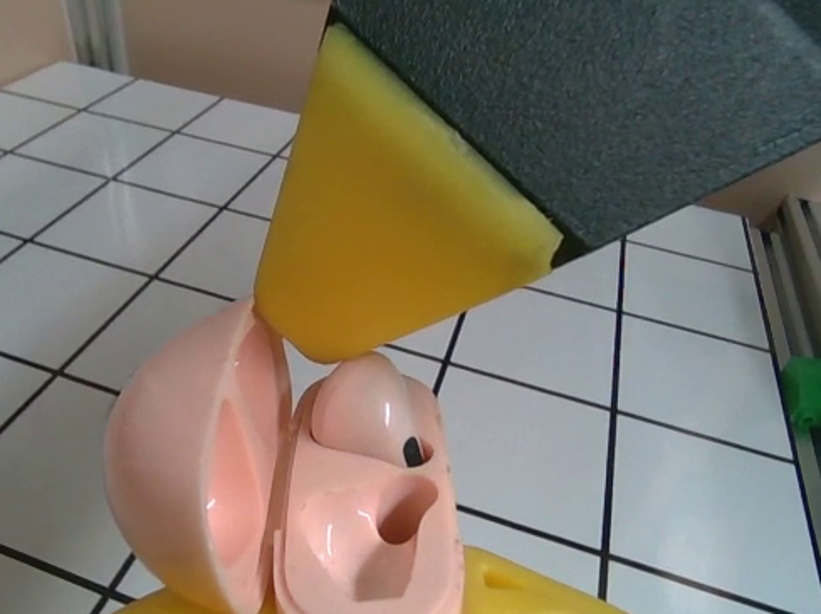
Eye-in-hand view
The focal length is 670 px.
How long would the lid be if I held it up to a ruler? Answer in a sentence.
The physical length of the lid comes to roughly 3.1 cm.
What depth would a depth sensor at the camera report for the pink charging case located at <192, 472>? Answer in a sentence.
The camera is separated from the pink charging case located at <192, 472> by 6.1 cm.
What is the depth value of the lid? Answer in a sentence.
The depth of the lid is 6.5 cm.
